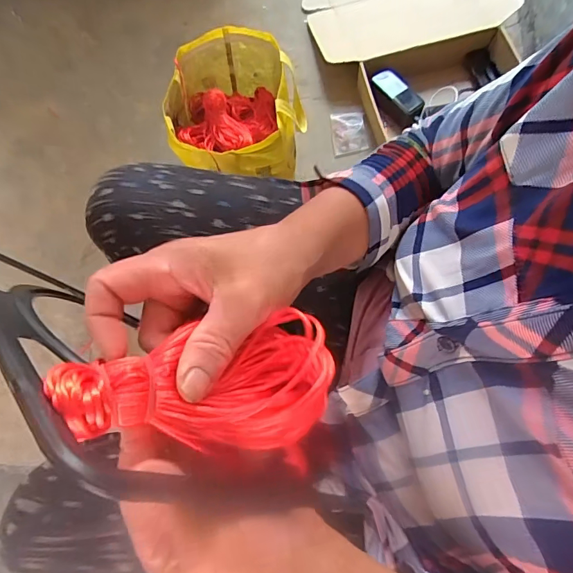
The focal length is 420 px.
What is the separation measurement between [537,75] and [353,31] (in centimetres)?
89.4

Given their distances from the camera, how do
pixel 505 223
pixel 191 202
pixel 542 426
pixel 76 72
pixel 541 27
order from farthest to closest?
pixel 76 72 > pixel 541 27 > pixel 191 202 > pixel 505 223 > pixel 542 426

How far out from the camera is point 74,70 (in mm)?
992

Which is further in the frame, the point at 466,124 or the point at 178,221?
the point at 178,221

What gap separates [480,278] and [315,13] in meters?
0.999

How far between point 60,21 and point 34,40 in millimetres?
102

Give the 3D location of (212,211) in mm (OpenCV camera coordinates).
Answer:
(-81, -81, 456)

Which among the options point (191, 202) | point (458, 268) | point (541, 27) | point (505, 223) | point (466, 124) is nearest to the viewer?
point (505, 223)

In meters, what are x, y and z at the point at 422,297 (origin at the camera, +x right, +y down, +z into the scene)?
(0.103, 0.008, 0.317)

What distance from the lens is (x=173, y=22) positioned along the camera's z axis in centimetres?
107.2

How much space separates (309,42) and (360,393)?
965 millimetres

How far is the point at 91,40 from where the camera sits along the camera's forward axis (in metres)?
1.063

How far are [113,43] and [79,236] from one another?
496 millimetres

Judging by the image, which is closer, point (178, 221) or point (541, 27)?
point (178, 221)

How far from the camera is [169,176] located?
47.4 cm

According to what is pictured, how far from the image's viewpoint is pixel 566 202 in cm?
22.9

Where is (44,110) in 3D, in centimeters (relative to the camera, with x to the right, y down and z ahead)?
(-60.8, -44.2, 105.2)

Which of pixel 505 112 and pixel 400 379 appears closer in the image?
pixel 505 112

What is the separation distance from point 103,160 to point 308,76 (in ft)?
1.692

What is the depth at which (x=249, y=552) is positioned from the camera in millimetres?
200

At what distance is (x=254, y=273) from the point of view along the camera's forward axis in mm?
234

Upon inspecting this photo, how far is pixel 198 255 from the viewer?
230 mm

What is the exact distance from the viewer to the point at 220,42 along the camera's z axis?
2.476 feet
